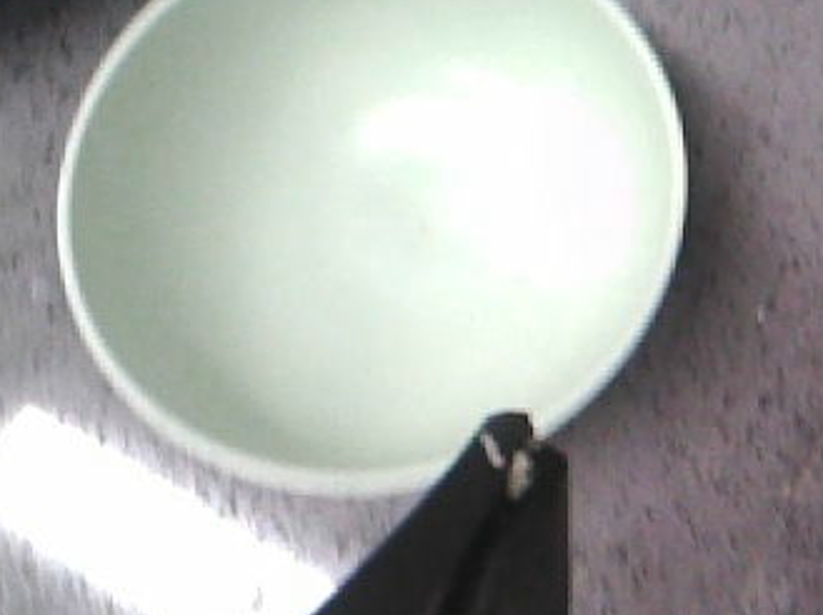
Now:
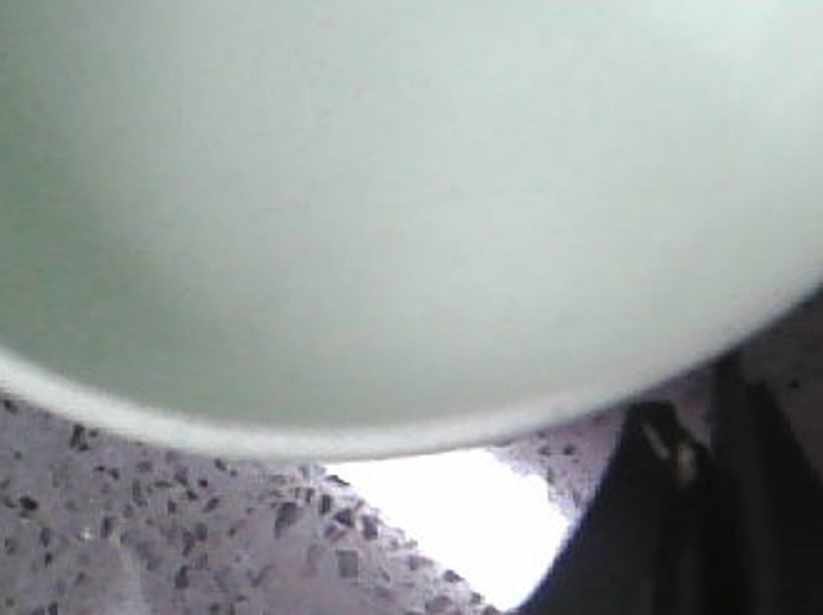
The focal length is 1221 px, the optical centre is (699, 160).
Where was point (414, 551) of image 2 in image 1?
hidden
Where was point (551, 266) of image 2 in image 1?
[482, 398]
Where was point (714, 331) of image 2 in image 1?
[562, 415]
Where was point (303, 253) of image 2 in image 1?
[353, 408]
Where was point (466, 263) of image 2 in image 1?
[437, 402]
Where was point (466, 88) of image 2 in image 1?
[426, 310]
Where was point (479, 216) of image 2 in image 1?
[440, 377]
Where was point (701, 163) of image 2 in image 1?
[552, 336]
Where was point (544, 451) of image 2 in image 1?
hidden
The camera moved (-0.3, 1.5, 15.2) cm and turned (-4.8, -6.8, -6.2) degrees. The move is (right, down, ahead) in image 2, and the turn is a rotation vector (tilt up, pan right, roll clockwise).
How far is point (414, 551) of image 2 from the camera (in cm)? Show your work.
In image 1: hidden, so can't triangulate
Depth by eye ≈ 14.8 cm
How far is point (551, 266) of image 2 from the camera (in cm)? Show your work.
In image 1: (482, 398)
Lens distortion: small
With the camera's turn undone = (482, 398) rotated by (4.8, 6.8, 6.2) degrees = (612, 274)
Disparity in x = 612 − 551 = 61 px
Pixels from centre = 612 − 699 = -87 px
Depth = (focal length × move right − pixels from centre × move ahead) ÷ disparity = (1221 × (-0.3) − (-87) × 15.2) ÷ 61 = (-366.3 − (-1322.4)) ÷ 61 = 956.1 ÷ 61 = 15.7 cm
